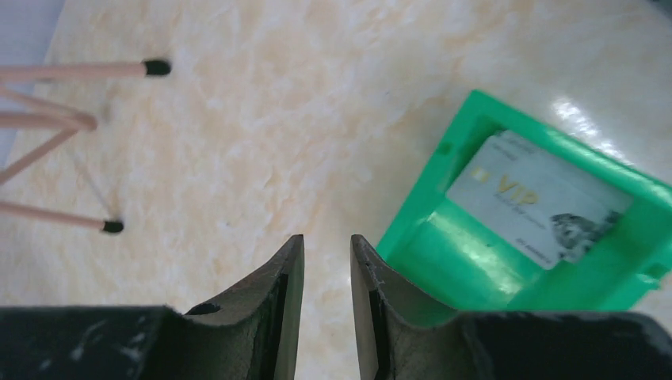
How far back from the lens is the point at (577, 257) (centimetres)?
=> 22 cm
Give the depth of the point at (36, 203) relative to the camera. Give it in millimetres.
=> 593 mm
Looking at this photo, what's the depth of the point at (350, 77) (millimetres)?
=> 294 mm
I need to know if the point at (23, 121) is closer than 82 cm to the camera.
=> yep
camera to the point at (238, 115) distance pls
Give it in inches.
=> 14 in
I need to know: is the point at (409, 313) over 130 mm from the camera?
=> nope
